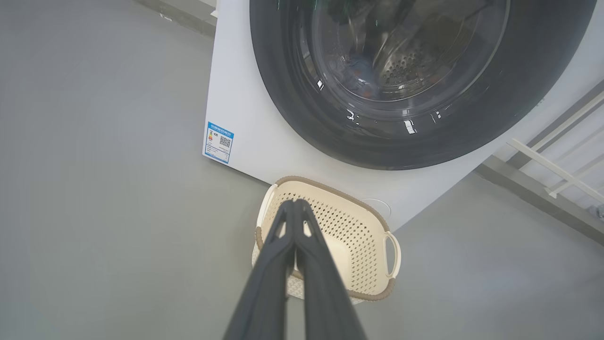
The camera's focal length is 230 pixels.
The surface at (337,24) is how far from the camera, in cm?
38 centimeters

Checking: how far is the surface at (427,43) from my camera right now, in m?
0.37 meters

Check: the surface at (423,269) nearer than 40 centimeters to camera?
No

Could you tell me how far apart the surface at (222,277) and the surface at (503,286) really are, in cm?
86 centimeters

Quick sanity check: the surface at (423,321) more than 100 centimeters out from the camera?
No

